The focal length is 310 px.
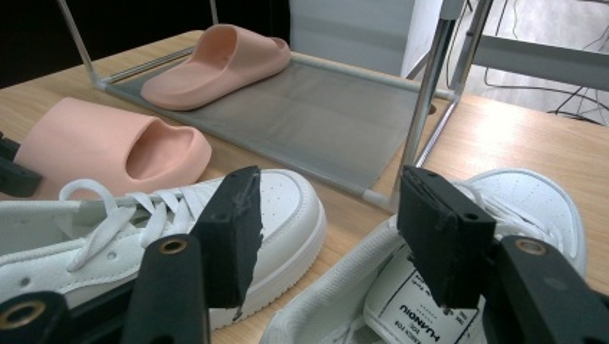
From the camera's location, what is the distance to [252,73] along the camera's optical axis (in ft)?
1.534

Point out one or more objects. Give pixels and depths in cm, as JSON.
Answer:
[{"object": "rack post", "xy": [431, 92], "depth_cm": 20.7}]

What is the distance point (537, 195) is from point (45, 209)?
0.305 meters

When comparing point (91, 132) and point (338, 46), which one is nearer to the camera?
point (91, 132)

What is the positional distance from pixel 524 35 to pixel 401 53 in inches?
70.53

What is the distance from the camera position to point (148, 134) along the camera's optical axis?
0.980ft

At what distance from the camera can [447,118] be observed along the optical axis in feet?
1.319

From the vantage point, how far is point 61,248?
0.137 metres

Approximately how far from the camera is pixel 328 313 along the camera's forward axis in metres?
0.156

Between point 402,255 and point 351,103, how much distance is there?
11.26 inches

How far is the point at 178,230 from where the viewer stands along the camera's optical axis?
0.557ft

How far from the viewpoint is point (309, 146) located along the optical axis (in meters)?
0.358

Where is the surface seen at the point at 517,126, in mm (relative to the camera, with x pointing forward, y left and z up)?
(401, -277, 58)

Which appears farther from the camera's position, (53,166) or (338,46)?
(338,46)

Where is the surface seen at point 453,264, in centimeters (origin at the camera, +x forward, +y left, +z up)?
(7.4, -3.5, -2.2)

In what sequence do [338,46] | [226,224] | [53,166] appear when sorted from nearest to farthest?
[226,224] < [53,166] < [338,46]

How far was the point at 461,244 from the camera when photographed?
0.072 m

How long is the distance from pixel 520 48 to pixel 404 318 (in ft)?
5.476
